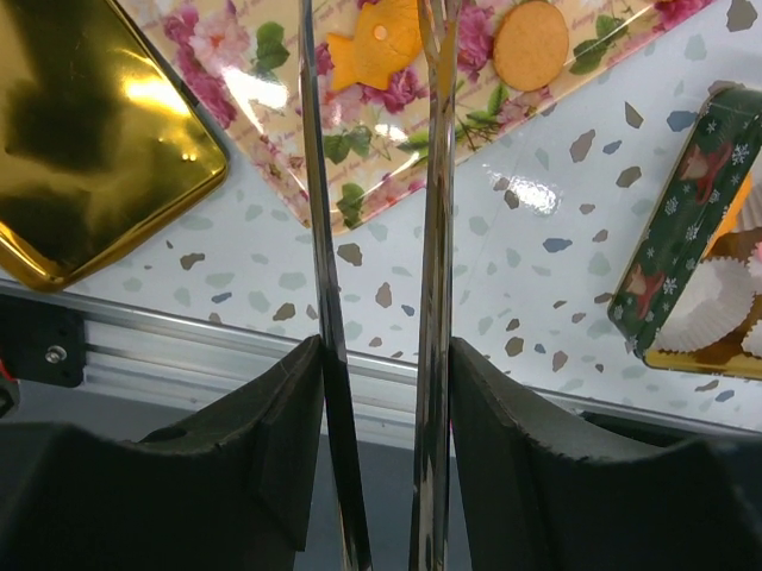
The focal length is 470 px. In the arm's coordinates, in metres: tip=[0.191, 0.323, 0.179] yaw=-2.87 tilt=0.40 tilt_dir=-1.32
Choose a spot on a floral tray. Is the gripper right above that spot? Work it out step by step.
Floral tray: pixel (381, 156)
Spot straight below the gripper: (386, 207)
Offset right in the image ≈ -0.003 m
Offset up in the image ≈ 0.028 m
Image right, in the arm's axes = (cos(yaw), sin(yaw)) = (cos(-2.87), sin(-2.87)) = (-0.963, -0.268)
Image up, in the arm's axes = (-sin(yaw), cos(yaw)) = (0.268, -0.963)
Move = offset right * image right + offset up * image up = -0.003 * (-0.963, -0.268) + 0.028 * (0.268, -0.963) = (0.010, -0.026) m
Target = tip + move = (0.191, 0.323) + (0.010, -0.026) = (0.201, 0.297) m
Distance to move = sqrt(0.010^2 + (-0.026)^2) = 0.028 m
Lined up (within 0.02 m)? 0.028 >= 0.02, so no
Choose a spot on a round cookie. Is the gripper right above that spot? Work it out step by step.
Round cookie: pixel (532, 44)
Spot straight below the gripper: (386, 207)
Offset right in the image ≈ 0.079 m
Offset up in the image ≈ 0.088 m
Image right, in the arm's axes = (cos(yaw), sin(yaw)) = (cos(-2.87), sin(-2.87)) = (-0.963, -0.268)
Image up, in the arm's axes = (-sin(yaw), cos(yaw)) = (0.268, -0.963)
Move = offset right * image right + offset up * image up = 0.079 * (-0.963, -0.268) + 0.088 * (0.268, -0.963) = (-0.052, -0.106) m
Target = tip + move = (0.191, 0.323) + (-0.052, -0.106) = (0.139, 0.217) m
Distance to move = sqrt((-0.052)^2 + (-0.106)^2) = 0.118 m
Lined up (within 0.02 m)? 0.118 >= 0.02, so no
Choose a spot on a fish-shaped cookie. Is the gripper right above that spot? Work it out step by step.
Fish-shaped cookie: pixel (375, 50)
Spot straight below the gripper: (386, 207)
Offset right in the image ≈ -0.005 m
Offset up in the image ≈ 0.086 m
Image right, in the arm's axes = (cos(yaw), sin(yaw)) = (cos(-2.87), sin(-2.87)) = (-0.963, -0.268)
Image up, in the arm's axes = (-sin(yaw), cos(yaw)) = (0.268, -0.963)
Move = offset right * image right + offset up * image up = -0.005 * (-0.963, -0.268) + 0.086 * (0.268, -0.963) = (0.028, -0.081) m
Target = tip + move = (0.191, 0.323) + (0.028, -0.081) = (0.219, 0.242) m
Distance to move = sqrt(0.028^2 + (-0.081)^2) = 0.086 m
Lined up (within 0.02 m)? 0.086 >= 0.02, so no
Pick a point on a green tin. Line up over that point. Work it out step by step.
Green tin: pixel (685, 202)
Spot straight below the gripper: (386, 207)
Offset right in the image ≈ 0.180 m
Offset up in the image ≈ 0.005 m
Image right, in the arm's axes = (cos(yaw), sin(yaw)) = (cos(-2.87), sin(-2.87)) = (-0.963, -0.268)
Image up, in the arm's axes = (-sin(yaw), cos(yaw)) = (0.268, -0.963)
Move = offset right * image right + offset up * image up = 0.180 * (-0.963, -0.268) + 0.005 * (0.268, -0.963) = (-0.172, -0.053) m
Target = tip + move = (0.191, 0.323) + (-0.172, -0.053) = (0.019, 0.270) m
Distance to move = sqrt((-0.172)^2 + (-0.053)^2) = 0.180 m
Already lined up (within 0.02 m)? 0.180 >= 0.02, so no
